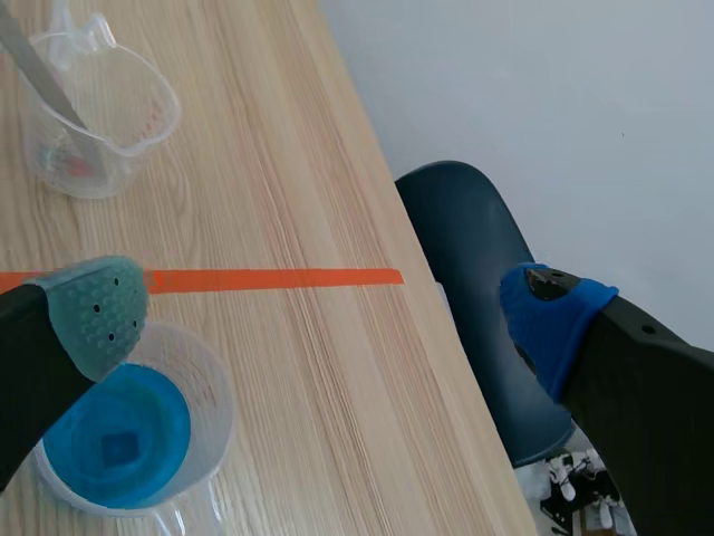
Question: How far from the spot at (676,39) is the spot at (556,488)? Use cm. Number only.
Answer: 143.3

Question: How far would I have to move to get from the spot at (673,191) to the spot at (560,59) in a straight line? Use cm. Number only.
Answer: 43.6

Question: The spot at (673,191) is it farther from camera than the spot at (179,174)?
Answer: yes

